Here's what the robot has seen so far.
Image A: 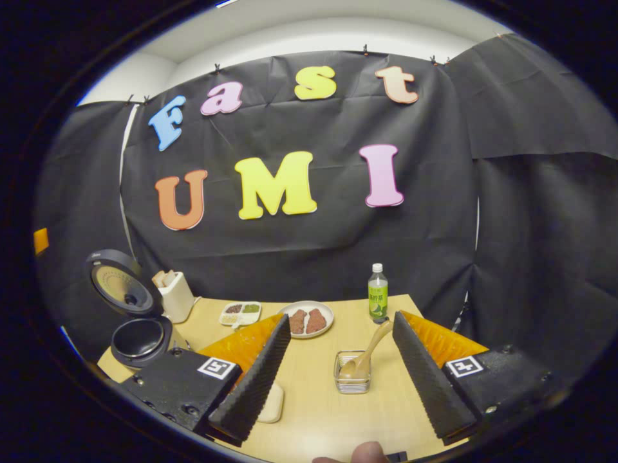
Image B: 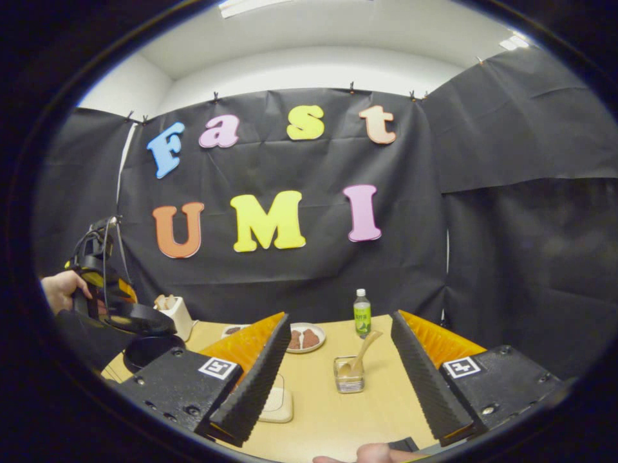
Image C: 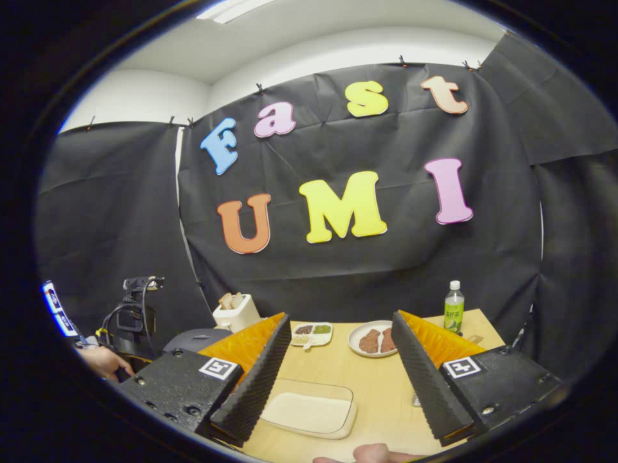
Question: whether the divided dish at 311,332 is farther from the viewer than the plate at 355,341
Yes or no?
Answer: Yes

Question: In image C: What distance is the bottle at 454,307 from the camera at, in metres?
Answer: Roughly 0.455 m from the viewpoint.

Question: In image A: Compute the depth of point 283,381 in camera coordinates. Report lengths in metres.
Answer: Looks like 0.393 m.

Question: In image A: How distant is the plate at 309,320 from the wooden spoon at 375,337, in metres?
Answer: My estimate is 0.327 m.

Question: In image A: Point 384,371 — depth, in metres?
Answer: Roughly 0.370 m.

